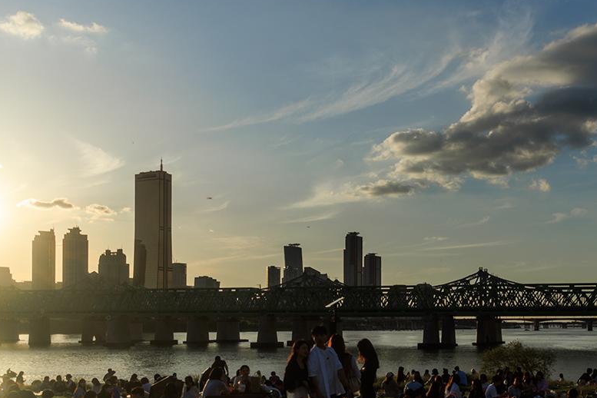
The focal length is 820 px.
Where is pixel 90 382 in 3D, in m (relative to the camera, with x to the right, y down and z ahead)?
(-13.74, 12.18, 55.44)

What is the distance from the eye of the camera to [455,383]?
80.2 feet

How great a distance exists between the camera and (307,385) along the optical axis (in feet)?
44.5

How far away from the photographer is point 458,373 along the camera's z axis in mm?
29948

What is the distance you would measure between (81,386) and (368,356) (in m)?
14.5

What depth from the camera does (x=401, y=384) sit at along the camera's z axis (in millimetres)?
31307

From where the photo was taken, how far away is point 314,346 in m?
13.7

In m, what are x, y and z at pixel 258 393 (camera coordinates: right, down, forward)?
(-0.97, 4.75, 20.17)

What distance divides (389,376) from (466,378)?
6.33m

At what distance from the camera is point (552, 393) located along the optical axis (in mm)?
27395

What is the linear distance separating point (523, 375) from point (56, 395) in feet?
59.7

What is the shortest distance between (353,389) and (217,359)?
31.4ft

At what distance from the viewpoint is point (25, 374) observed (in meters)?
72.9

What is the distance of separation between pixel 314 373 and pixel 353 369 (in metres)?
1.58

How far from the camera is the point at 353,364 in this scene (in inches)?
583

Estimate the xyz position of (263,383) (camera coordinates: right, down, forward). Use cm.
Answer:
(-115, 622, 2769)

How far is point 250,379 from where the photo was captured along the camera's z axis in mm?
23868
